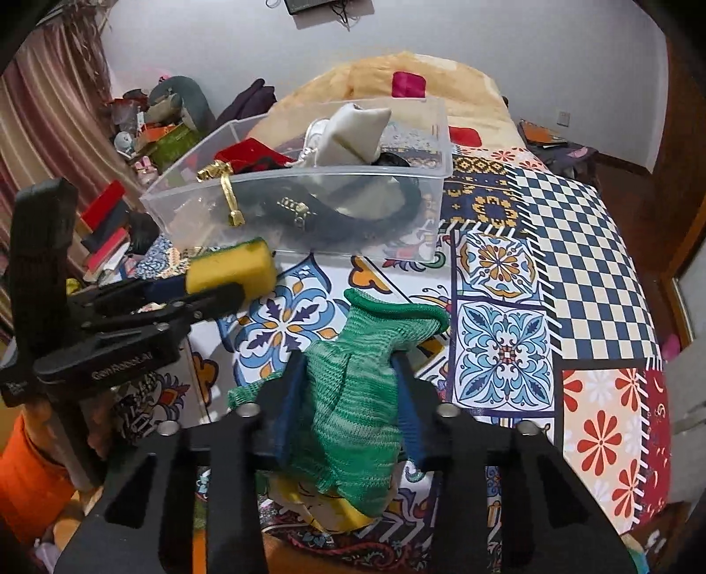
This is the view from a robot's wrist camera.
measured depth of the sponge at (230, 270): 16.6 cm
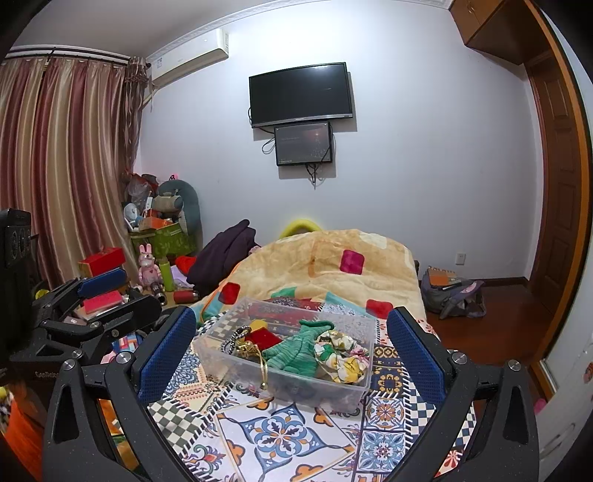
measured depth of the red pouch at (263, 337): 36.5 cm
